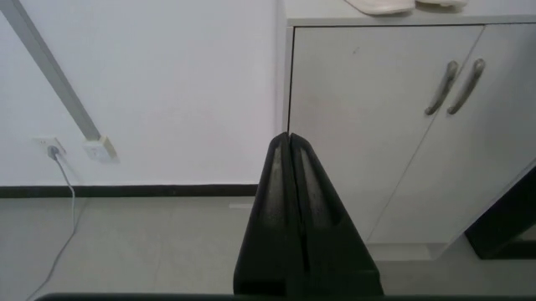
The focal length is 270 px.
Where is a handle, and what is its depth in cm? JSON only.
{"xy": [479, 65], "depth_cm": 35.1}
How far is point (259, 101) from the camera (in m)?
0.685
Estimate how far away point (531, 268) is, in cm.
79.7
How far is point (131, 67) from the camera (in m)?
0.616
